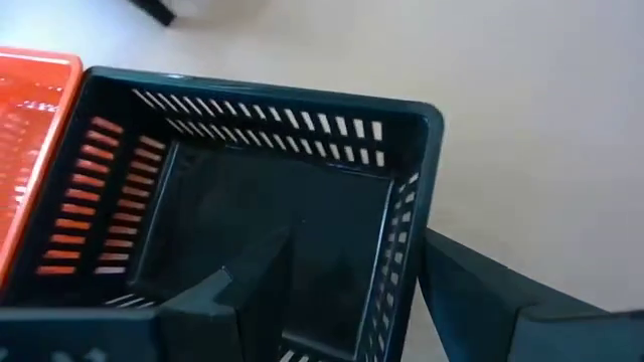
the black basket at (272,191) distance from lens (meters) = 0.165
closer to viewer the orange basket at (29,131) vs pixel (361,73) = pixel (361,73)
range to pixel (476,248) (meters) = 0.147
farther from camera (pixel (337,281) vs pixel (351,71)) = pixel (351,71)
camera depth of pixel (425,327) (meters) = 0.145
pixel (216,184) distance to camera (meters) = 0.172
